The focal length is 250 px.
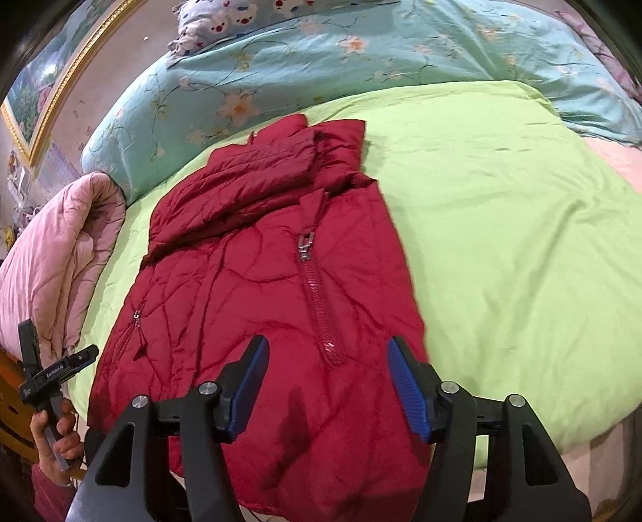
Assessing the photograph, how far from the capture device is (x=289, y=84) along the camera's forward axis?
0.45 meters

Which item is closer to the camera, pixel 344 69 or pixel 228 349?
pixel 228 349

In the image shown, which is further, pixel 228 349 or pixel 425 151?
pixel 425 151

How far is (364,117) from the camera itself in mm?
447

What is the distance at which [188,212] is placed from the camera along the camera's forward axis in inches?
13.63

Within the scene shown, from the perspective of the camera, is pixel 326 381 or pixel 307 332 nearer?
pixel 326 381

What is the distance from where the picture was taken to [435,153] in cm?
30.8

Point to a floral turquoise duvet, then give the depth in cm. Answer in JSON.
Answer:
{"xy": [321, 60], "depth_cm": 41.0}

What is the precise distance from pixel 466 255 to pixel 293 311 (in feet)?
0.55

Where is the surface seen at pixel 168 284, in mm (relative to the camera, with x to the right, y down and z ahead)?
(-238, 17, 328)

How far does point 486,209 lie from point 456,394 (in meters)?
0.23

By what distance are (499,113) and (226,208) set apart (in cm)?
52.9

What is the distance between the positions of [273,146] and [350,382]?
0.34 metres

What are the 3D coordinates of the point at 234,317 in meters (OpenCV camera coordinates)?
(-0.086, 0.043, 0.228)

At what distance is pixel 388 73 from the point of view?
426 mm

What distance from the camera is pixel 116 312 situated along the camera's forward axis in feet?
1.35

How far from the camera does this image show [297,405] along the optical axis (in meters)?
0.14

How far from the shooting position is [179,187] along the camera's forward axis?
1.233ft
